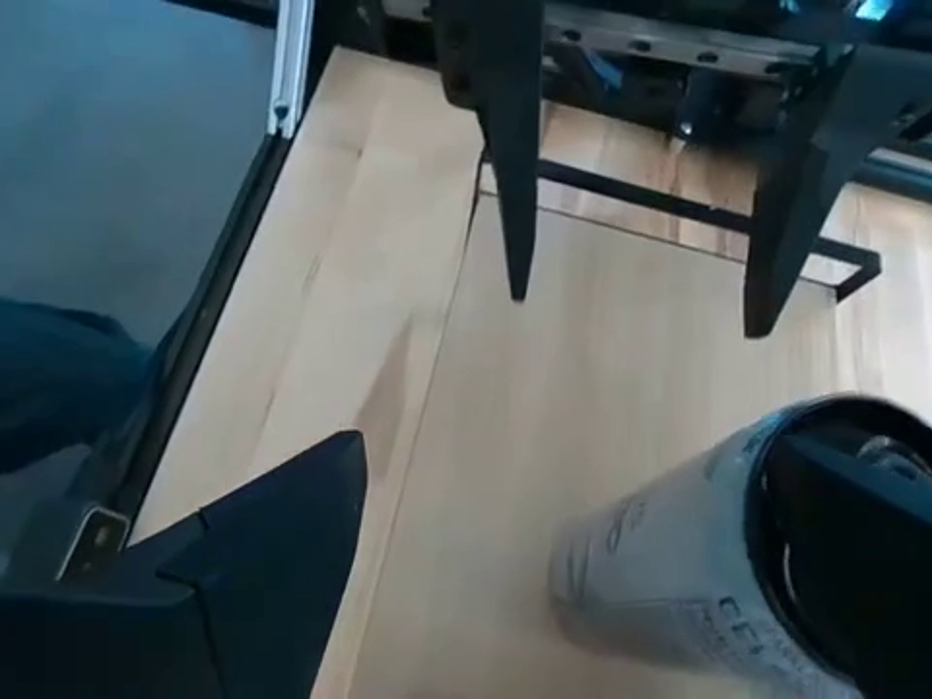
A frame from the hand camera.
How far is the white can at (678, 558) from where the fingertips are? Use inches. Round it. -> 2
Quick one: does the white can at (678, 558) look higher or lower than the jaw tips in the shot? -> lower
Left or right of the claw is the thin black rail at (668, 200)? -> right
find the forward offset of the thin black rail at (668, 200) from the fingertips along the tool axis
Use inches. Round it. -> 8
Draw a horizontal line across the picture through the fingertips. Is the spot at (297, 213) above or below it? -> above
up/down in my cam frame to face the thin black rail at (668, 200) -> up
